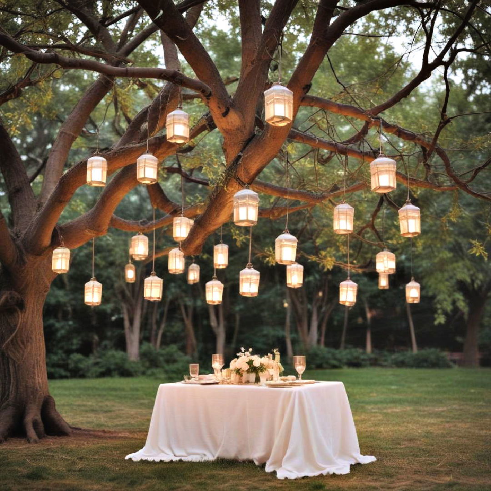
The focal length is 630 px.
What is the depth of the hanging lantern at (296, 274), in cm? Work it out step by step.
Edges: (295, 262), (295, 288)
Actual span ≈ 31.2 cm
Span in pixels = 288 − 262 = 26 px
Depth = focal length × actual span ÷ span in pixels = 630 × 31.2 ÷ 26 = 756.0 cm
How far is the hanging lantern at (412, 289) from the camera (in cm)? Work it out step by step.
Edges: (413, 278), (413, 304)
Actual span ≈ 36.6 cm
Span in pixels = 304 − 278 = 26 px
Depth = focal length × actual span ÷ span in pixels = 630 × 36.6 ÷ 26 = 886.8 cm
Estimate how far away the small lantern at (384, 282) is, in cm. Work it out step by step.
Edges: (383, 272), (383, 289)
Actual span ≈ 26.3 cm
Span in pixels = 289 − 272 = 17 px
Depth = focal length × actual span ÷ span in pixels = 630 × 26.3 ÷ 17 = 974.6 cm
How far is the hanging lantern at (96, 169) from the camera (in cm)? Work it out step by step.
Edges: (96, 155), (96, 186)
Actual span ≈ 33.3 cm
Span in pixels = 186 − 155 = 31 px
Depth = focal length × actual span ÷ span in pixels = 630 × 33.3 ÷ 31 = 676.7 cm
